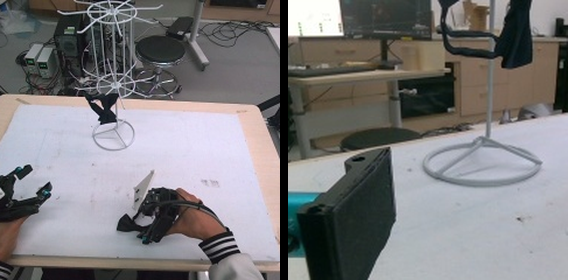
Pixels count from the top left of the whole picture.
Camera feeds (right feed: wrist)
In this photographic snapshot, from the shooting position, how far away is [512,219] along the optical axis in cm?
25.3

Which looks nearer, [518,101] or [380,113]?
[380,113]

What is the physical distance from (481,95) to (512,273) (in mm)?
3129

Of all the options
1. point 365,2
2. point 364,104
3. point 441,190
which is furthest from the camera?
point 364,104

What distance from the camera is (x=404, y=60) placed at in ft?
5.649

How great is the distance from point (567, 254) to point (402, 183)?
0.184 metres

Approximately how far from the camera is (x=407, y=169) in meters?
0.372

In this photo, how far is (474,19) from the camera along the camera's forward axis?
3.188 meters

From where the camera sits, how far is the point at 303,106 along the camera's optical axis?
1.770m

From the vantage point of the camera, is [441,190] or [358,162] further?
[441,190]

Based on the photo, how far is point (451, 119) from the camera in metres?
3.158

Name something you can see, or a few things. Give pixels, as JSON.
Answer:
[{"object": "white wire display stand", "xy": [485, 159]}, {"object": "dark bow tie", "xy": [516, 34]}]

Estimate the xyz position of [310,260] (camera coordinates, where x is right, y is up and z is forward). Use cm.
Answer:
(-2.4, -2.5, 7.0)

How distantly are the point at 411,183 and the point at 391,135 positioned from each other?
1.027 metres

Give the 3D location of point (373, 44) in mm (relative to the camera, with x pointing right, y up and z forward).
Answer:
(-405, 726, 2600)

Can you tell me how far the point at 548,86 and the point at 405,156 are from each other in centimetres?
340.9

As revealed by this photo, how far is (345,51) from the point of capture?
8.293 ft

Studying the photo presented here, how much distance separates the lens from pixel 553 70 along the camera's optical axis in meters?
3.447
